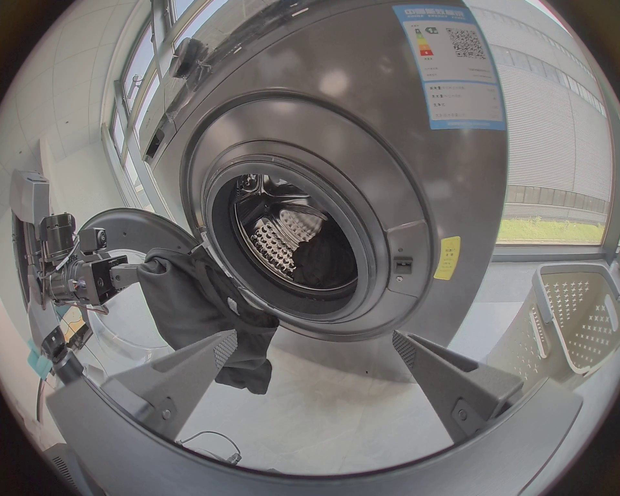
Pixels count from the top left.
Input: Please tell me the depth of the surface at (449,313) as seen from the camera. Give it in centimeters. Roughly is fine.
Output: 17 centimeters.
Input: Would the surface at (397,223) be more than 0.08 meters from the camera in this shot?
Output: Yes.
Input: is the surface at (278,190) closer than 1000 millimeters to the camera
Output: Yes.
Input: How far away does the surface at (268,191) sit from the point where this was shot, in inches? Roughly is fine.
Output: 22 inches.
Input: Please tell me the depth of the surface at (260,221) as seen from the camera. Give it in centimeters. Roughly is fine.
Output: 58 centimeters.
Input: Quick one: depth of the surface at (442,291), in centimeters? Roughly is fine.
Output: 16 centimeters.
